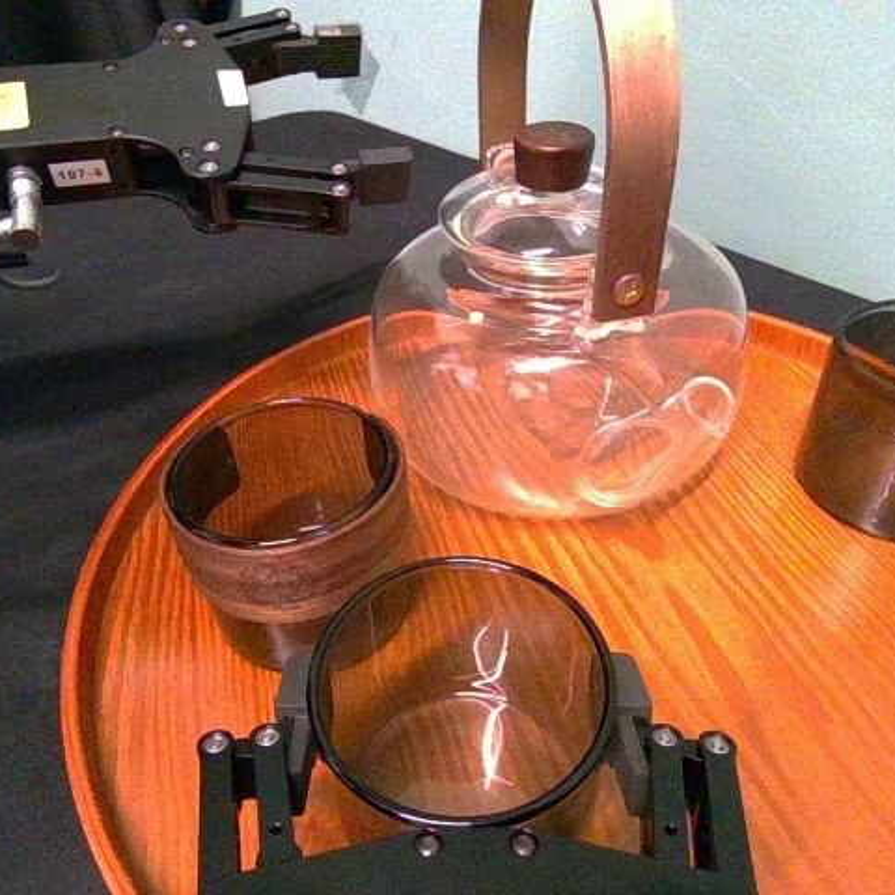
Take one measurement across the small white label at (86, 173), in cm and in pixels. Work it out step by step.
Physical span ≈ 1.9 cm
Endpoints: (52, 176), (109, 171)
Span in pixels = √((109 - 52)² + (176 - 171)²) = 57 px
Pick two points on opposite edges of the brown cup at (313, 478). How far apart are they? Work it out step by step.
Physical span ≈ 7.3 cm
Endpoints: (201, 589), (376, 418)
Span in pixels = √((376 - 201)² + (589 - 418)²) = 245 px
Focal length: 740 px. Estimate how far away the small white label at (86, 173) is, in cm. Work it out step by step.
Depth = focal length · physical span / span in pixels = 740 · 1.9 / 57 = 24.7 cm
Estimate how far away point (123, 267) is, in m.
0.485
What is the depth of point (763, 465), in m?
0.286
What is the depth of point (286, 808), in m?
0.144
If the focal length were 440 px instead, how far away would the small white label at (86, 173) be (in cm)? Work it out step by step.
Depth = focal length · physical span / span in pixels = 440 · 1.9 / 57 = 14.7 cm
